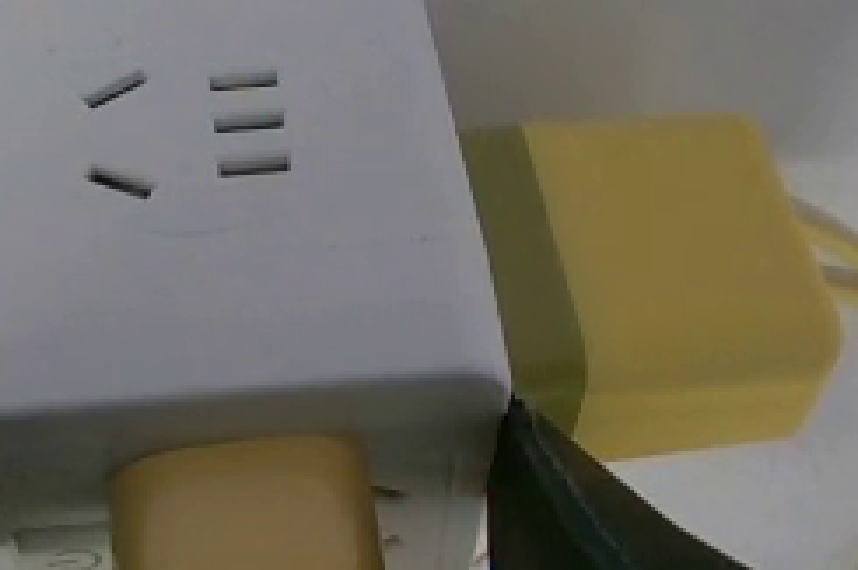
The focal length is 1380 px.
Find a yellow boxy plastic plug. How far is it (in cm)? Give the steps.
Location: (670, 316)
Edge pixels: (635, 121), (684, 450)
Span in pixels = √((684 - 635)² + (450 - 121)²) = 333 px
Physical span ≈ 4.3 cm
Depth = focal length · physical span / span in pixels = 1380 · 4.3 / 333 = 17.8 cm
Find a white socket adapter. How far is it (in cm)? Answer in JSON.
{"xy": [204, 229], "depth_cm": 14.1}
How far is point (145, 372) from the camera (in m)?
0.132
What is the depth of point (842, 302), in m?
0.228
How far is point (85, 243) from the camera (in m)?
0.141
